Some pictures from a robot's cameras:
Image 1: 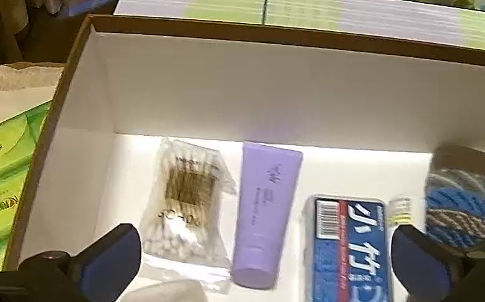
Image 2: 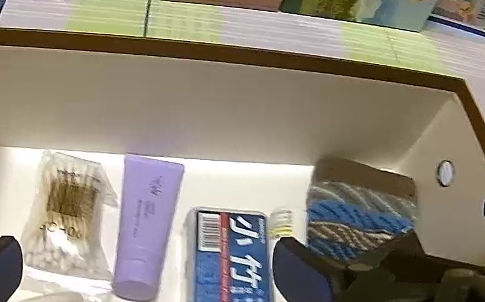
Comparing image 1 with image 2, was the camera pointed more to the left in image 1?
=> Yes.
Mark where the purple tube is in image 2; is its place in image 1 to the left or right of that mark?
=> Right.
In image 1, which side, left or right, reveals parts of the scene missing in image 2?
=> Left.
